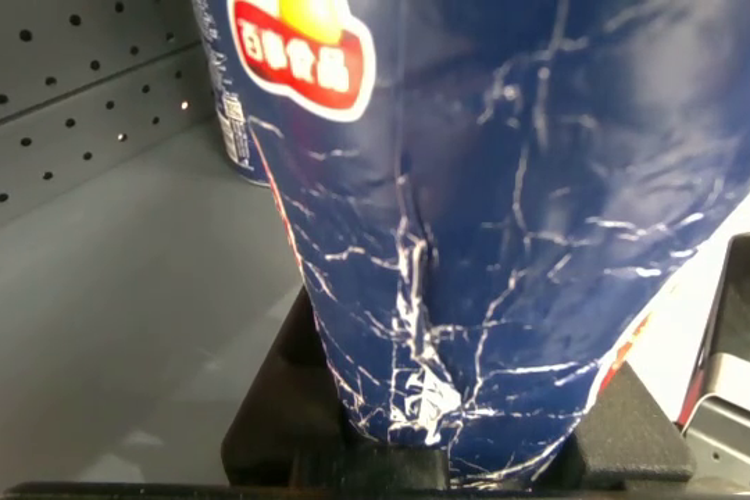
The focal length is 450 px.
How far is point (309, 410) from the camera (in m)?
0.074
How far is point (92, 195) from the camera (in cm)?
28.2
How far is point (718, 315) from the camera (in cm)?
44.6
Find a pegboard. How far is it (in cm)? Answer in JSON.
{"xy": [18, 164], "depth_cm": 25.4}
